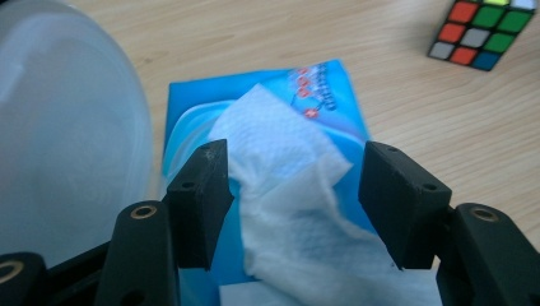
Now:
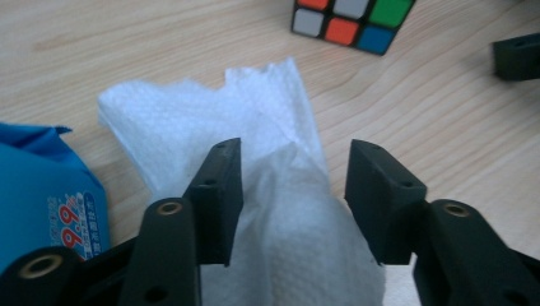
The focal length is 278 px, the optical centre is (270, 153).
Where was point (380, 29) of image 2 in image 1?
[490, 54]
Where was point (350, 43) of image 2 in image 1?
[468, 63]
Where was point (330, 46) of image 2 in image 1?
[453, 65]
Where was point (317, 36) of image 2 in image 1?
[446, 58]
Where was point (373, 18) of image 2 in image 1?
[487, 47]
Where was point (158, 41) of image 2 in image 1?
[347, 57]
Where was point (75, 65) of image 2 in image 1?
[303, 66]
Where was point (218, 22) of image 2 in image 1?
[381, 49]
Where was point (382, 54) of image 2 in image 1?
[489, 70]
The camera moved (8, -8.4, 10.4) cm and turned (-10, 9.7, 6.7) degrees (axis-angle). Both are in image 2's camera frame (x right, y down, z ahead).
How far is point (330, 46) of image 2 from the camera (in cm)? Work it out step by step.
Match in image 1: (453, 65)
Lens distortion: small
Without the rotation = (453, 65) rotated by (10, -9.7, -6.7) degrees = (389, 0)
Shift in x = 389 - 330 = 59 px
Pixels from centre = 389 - 270 = 119 px
Depth = (focal length * move right - pixels from centre * move ahead) / shift = (278 * 8 - 119 * 10.4) / 59 = (2224 - 1237.6) / 59 = 986.4 / 59 = 16.7 cm
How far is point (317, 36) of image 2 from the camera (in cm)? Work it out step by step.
Match in image 1: (446, 58)
Lens distortion: small
Without the rotation = (446, 58) rotated by (10, -9.7, -6.7) degrees = (383, -7)
Shift in x = 383 - 317 = 66 px
Pixels from centre = 383 - 270 = 113 px
Depth = (focal length * move right - pixels from centre * move ahead) / shift = (278 * 8 - 113 * 10.4) / 66 = (2224 - 1175.2) / 66 = 1048.8 / 66 = 15.9 cm
